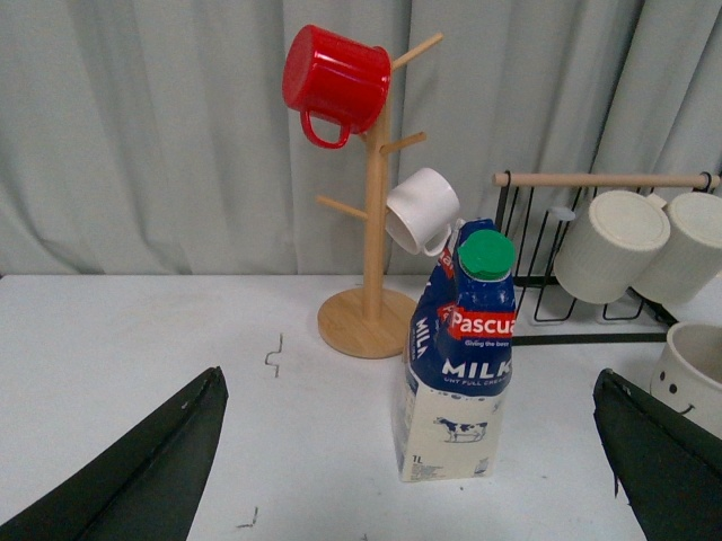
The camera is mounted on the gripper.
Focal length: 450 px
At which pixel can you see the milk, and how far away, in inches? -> <457, 361>, 10.8 in
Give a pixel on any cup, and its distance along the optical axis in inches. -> <688, 372>, 13.6 in
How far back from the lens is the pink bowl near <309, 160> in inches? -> No pink bowl visible
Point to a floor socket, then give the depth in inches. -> No floor socket in this image
